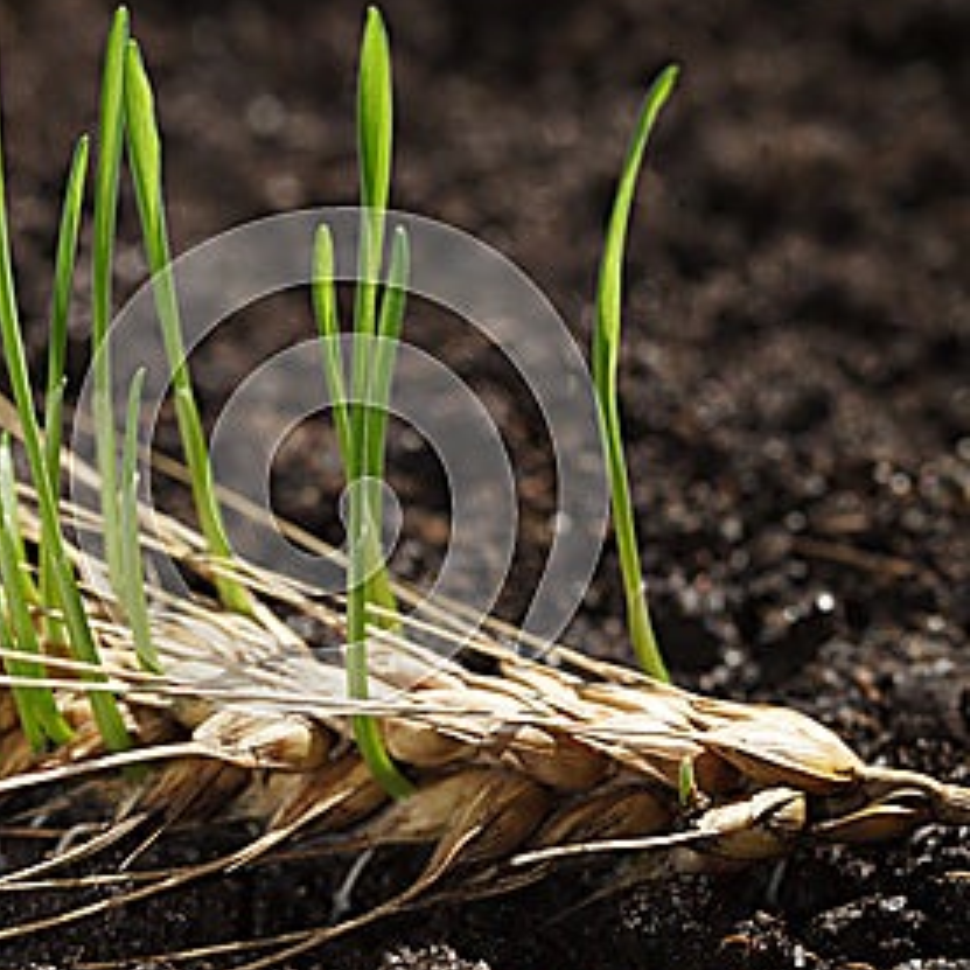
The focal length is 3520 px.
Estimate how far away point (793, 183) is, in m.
0.282
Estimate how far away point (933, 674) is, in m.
0.216
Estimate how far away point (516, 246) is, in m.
0.275
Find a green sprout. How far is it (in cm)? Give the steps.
Location: (369, 379)
Edges: (369, 15), (376, 779)
Size in the image = √((376 - 369)² + (779 - 15)²) = 764 px
Actual size ≈ 4.1 cm
Distance = focal length × actual size / size in the image = 3520 × 4.1 / 764 = 18.9 cm
